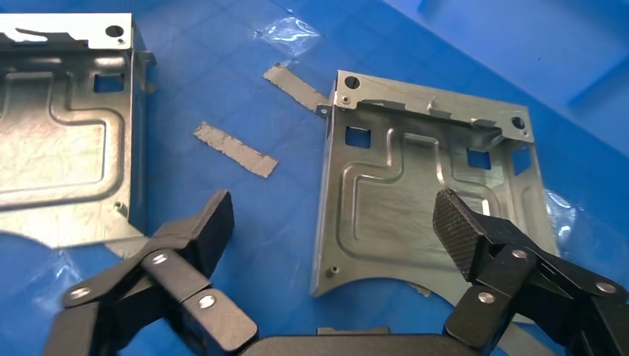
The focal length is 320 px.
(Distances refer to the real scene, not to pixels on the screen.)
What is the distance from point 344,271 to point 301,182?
61 millimetres

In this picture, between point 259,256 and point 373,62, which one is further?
point 373,62

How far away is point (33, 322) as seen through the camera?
5.69 inches

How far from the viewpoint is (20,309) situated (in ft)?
0.476

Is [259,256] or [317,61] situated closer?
[259,256]

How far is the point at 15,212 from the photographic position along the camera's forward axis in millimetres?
156

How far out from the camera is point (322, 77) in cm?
23.8

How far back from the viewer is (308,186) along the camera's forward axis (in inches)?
7.98

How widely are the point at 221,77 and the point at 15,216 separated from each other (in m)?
0.136

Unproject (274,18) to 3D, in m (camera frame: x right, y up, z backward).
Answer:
(-0.032, 0.125, -0.247)

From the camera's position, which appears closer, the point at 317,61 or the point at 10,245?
the point at 10,245

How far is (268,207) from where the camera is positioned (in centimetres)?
19.5

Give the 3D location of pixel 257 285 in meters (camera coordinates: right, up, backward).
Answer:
(-0.033, -0.057, -0.178)

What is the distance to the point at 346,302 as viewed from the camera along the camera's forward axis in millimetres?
183

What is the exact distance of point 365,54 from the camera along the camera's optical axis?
25.4 cm

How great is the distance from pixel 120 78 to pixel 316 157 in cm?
12.7

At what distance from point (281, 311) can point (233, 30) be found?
19.5 centimetres

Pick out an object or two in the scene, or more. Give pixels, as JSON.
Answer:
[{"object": "silver bracket", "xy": [429, 199]}]
